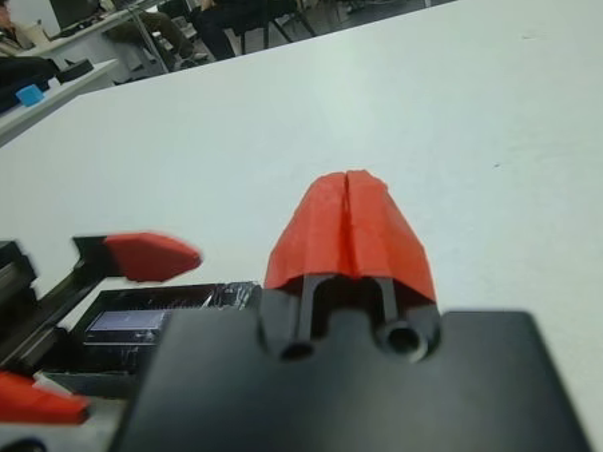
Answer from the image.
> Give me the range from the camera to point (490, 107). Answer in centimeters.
Estimated at 29.4 centimetres.
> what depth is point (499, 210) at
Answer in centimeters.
Roughly 21.0 centimetres from the viewpoint.
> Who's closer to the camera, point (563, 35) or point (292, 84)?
Point (563, 35) sits closer.
